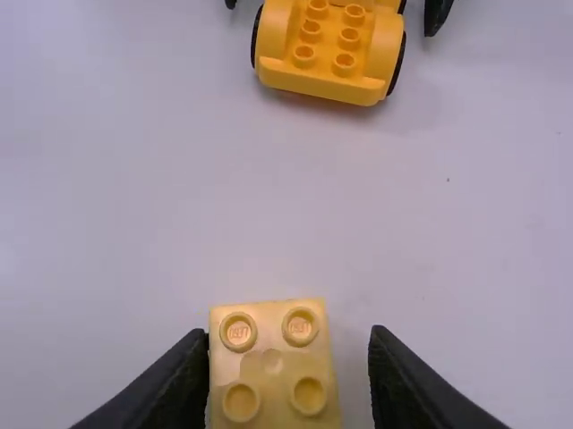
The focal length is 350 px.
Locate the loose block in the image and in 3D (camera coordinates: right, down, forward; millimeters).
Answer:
(273,376), at (-3, 39, 85)

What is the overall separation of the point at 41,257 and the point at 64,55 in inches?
3.97

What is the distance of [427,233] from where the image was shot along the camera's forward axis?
130 mm

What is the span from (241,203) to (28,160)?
0.277 ft

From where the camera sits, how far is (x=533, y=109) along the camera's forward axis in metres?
0.162

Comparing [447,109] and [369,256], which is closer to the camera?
[369,256]

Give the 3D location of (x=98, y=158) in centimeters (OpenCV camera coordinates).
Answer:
(-7.4, -2.3, 13.6)

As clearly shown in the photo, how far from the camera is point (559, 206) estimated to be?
0.139 metres

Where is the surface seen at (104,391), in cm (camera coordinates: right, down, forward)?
(-5.3, 5.0, 10.0)

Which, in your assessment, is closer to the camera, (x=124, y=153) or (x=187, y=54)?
(x=124, y=153)

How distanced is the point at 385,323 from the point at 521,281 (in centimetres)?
5.3

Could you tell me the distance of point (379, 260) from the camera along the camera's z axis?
12.4cm

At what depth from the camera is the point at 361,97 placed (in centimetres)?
14.0

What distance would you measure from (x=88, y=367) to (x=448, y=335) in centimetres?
11.2

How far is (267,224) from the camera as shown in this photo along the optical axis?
0.127m

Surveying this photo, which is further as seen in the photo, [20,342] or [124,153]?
[124,153]

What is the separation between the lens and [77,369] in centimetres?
10.2

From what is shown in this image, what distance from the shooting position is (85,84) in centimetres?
15.3
